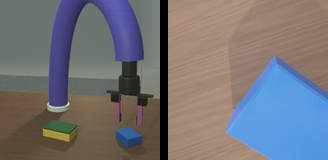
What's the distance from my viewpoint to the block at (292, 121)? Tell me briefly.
Approximately 10.8 centimetres.

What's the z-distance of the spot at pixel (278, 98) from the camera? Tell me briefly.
About 10.5 centimetres from the camera.

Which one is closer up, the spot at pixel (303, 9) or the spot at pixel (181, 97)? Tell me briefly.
Closer: the spot at pixel (303, 9)

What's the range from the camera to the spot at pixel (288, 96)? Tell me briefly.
10.4 centimetres or so.

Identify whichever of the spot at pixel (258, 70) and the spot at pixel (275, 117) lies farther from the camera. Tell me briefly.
The spot at pixel (258, 70), by depth.

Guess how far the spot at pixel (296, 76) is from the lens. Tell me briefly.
About 10.5 centimetres.

